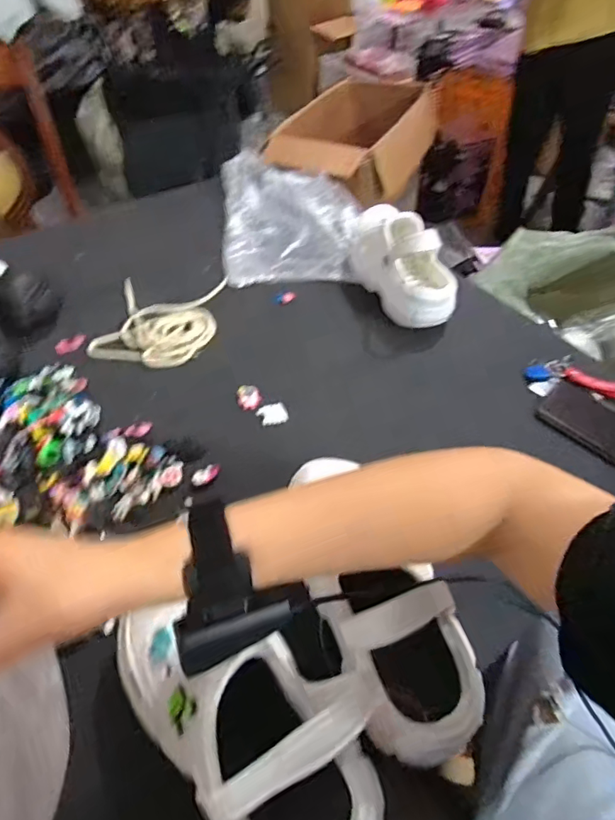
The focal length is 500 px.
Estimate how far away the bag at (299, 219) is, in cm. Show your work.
Edges: (224, 213), (360, 213)
Actual span: about 24.6 cm
Span in the image = 360 - 224 = 136 px
Distance = focal length * actual span / span in the image = 500 * 24.6 / 136 = 90.4 cm
